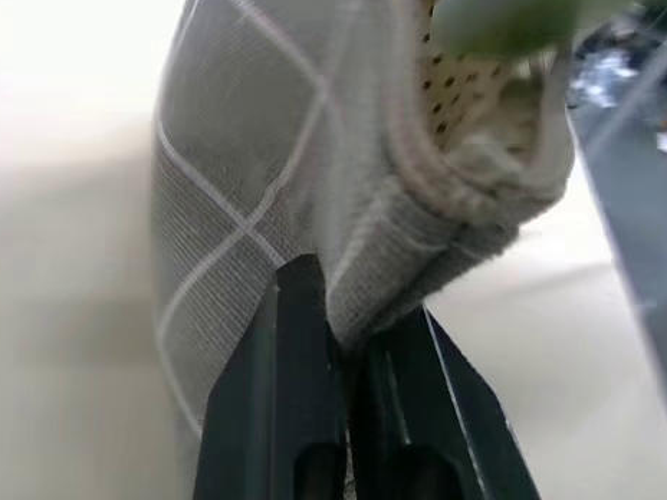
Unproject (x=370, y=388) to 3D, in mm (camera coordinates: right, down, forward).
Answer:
(4, 16, 65)

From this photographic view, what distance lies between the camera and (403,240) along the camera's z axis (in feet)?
0.201

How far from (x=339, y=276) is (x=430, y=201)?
1.4cm

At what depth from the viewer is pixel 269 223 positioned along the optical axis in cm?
10.9

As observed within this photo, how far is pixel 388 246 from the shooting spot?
0.062m

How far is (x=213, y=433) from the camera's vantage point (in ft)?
0.202

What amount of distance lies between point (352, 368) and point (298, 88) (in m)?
0.058

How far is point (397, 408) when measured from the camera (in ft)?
0.203

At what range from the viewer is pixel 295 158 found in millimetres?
104

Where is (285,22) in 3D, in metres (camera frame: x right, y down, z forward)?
(-0.009, -0.044, 0.109)

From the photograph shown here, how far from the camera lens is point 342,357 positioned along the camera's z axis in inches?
2.70

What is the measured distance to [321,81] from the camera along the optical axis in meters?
0.097

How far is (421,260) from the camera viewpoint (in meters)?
0.062

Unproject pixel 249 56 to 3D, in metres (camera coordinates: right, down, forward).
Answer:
(-0.018, -0.041, 0.119)

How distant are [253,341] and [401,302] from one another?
0.018 metres
